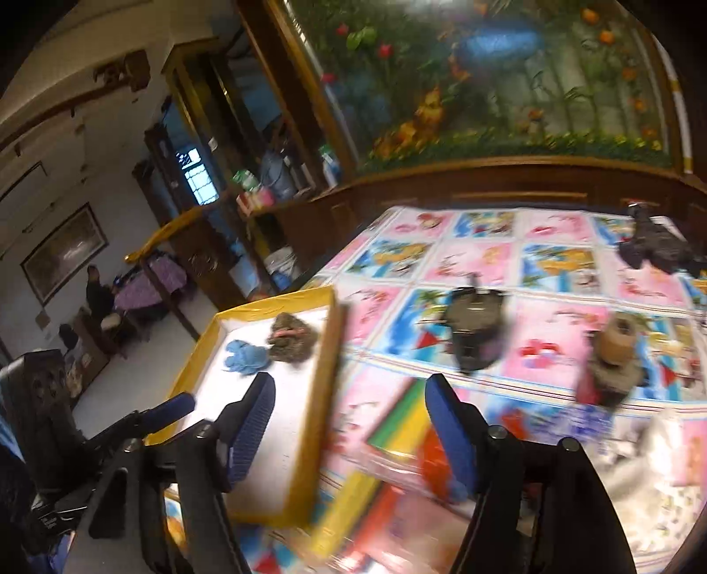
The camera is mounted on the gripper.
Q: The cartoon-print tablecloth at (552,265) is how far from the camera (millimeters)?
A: 315 millimeters
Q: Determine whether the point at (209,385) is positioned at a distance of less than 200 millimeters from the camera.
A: nope
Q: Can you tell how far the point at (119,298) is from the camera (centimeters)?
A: 250.0 centimeters
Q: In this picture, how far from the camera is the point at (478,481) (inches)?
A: 2.3 inches
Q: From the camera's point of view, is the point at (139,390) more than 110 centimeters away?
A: yep
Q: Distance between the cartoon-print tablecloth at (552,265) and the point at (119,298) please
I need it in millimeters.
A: 3859 millimeters
